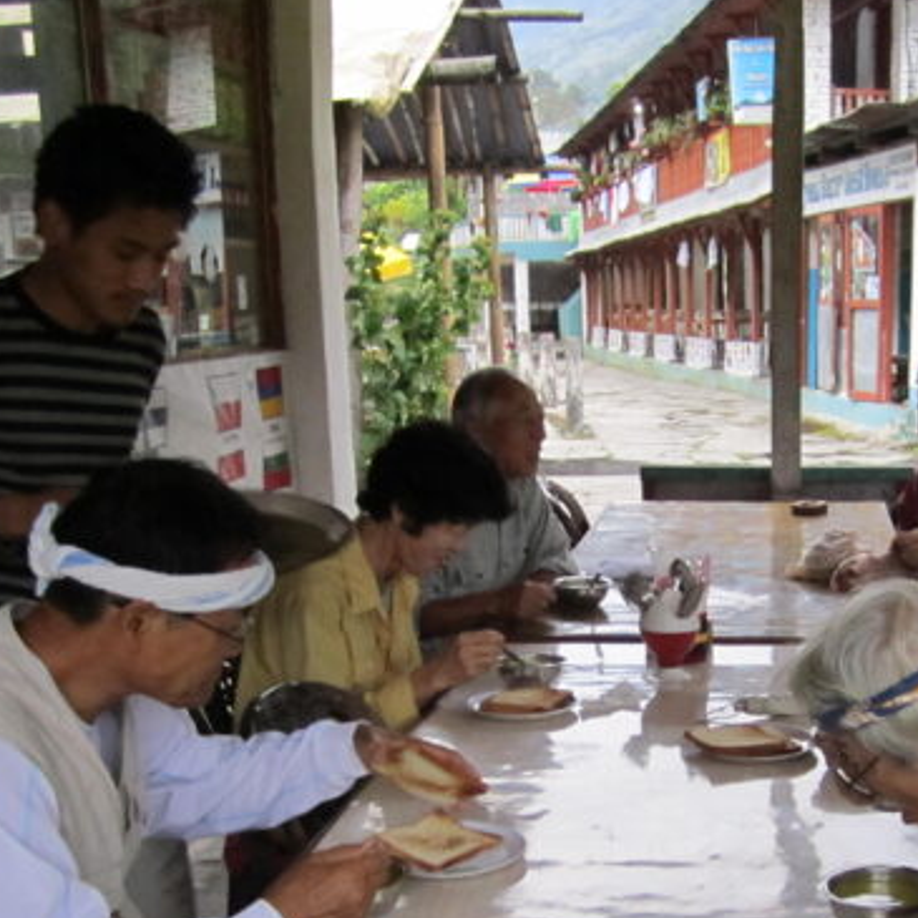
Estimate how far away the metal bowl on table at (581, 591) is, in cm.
393.8
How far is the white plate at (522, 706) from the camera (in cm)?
292.3
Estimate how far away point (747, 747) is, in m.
2.59
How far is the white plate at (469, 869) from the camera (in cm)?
207.7
